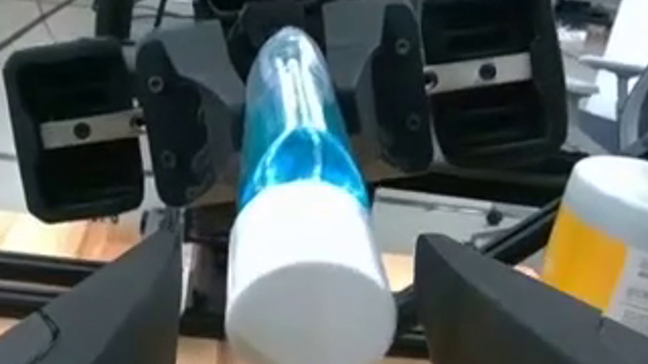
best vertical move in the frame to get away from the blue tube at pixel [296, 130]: down
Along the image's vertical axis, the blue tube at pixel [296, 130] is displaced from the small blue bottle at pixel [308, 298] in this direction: up.
